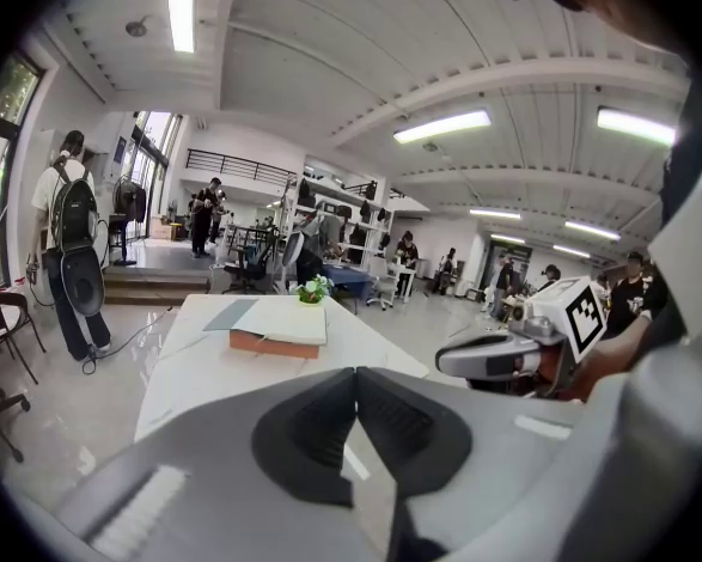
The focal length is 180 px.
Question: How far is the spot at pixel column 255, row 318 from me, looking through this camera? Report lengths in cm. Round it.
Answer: 44

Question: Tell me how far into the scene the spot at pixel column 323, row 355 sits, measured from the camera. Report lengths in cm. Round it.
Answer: 50

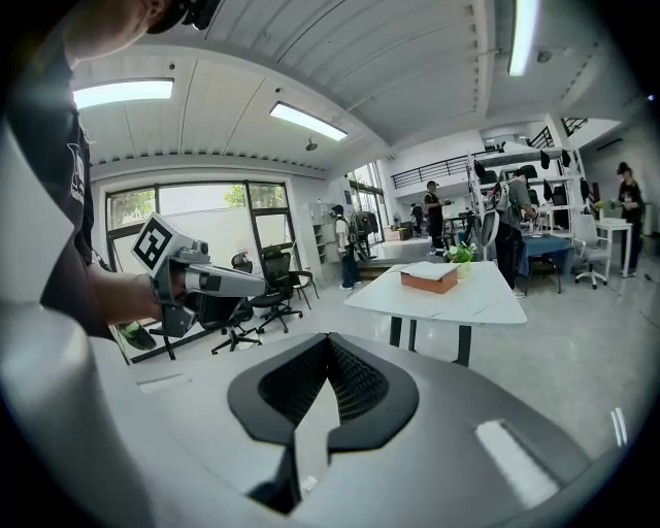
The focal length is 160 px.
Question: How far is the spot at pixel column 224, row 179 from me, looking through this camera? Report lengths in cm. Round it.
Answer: 251

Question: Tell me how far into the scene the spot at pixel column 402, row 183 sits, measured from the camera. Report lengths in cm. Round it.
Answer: 582

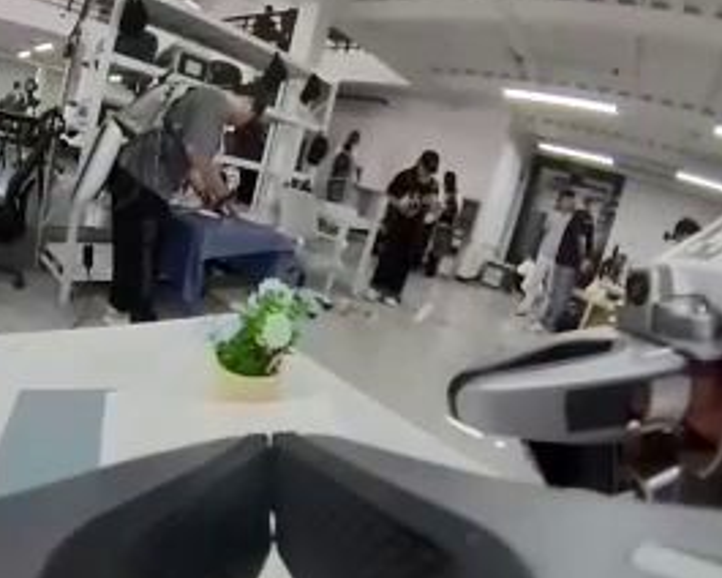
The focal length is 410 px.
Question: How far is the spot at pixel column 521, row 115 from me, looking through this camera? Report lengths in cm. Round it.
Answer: 567

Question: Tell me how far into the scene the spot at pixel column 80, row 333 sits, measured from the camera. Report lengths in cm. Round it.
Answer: 53

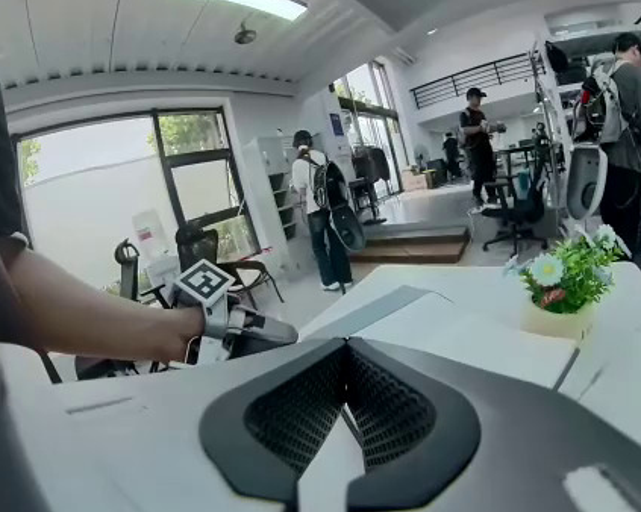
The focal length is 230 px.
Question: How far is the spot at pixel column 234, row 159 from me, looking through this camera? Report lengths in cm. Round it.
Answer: 305

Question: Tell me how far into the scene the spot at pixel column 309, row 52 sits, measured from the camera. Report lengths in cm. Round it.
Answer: 237

